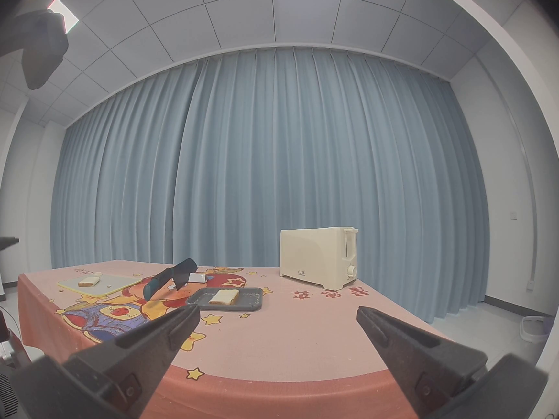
Is the cream toaster narrow enough for the fingers, given they open to 6 cm?
1) Yes
2) No
=> 2)
For the grey tray at pixel <250, 297> to reach the location of the cream toaster at pixel <322, 255>, what distances along the camera's left/right, up/down and forward/back are needed?
1) left 17 cm, then down 8 cm, then forward 6 cm
2) right 17 cm, then down 8 cm, then forward 6 cm
3) right 17 cm, then up 8 cm, then forward 6 cm
4) left 17 cm, then up 8 cm, then forward 6 cm
=> 3)
